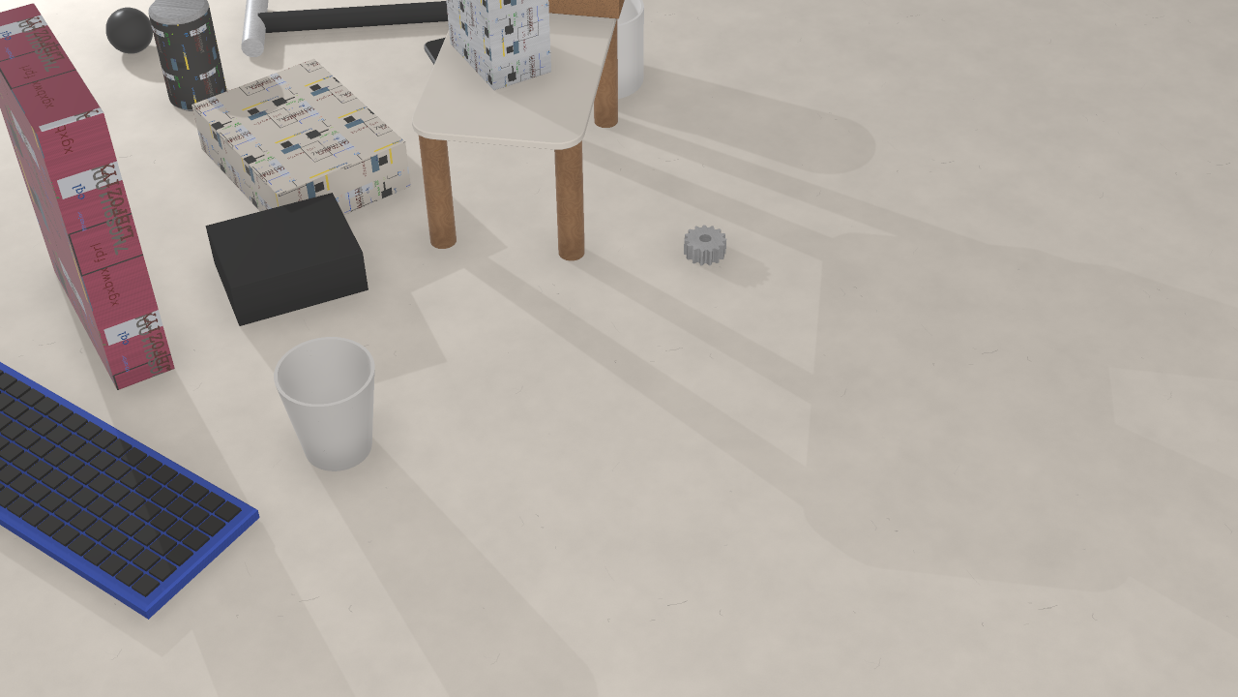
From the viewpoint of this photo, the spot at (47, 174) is 1.29 metres away.
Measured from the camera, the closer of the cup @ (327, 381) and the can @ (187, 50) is the cup.
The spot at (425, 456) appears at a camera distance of 1.40 metres.
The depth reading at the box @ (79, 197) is 1.31 metres.
